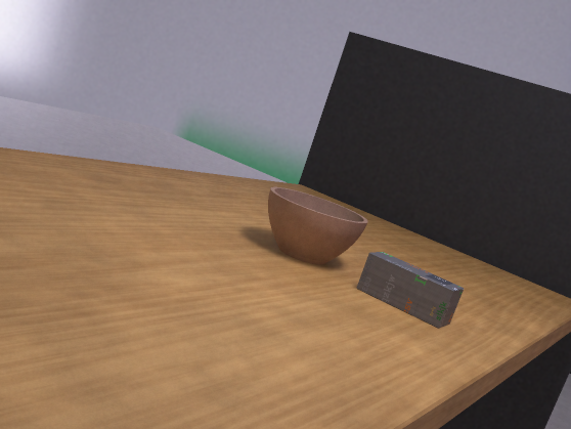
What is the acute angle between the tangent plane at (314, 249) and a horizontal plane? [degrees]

56°

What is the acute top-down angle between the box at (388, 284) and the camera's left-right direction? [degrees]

34°

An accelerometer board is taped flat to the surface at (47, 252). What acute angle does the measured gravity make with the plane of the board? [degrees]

90°

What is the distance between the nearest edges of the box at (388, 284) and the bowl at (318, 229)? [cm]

3.2 cm

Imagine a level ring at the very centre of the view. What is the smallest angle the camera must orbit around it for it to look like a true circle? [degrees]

80°

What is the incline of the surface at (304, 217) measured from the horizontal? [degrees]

80°

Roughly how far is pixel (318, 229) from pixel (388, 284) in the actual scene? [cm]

8.8 cm

